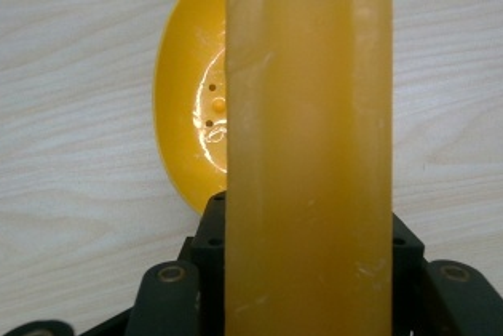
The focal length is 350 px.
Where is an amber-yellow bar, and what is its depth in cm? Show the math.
Pixel: (308, 47)
Opposite edges: (229, 192), (390, 192)
Size in the image = 390 − 229 = 161 px
Real size ≈ 3.2 cm
Distance = focal length × real size / size in the image = 350 × 3.2 / 161 = 7.0 cm
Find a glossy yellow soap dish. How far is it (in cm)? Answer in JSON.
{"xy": [189, 92], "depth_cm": 18.0}
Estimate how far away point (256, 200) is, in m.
0.066
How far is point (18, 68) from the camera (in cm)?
21.4
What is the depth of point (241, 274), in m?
0.068
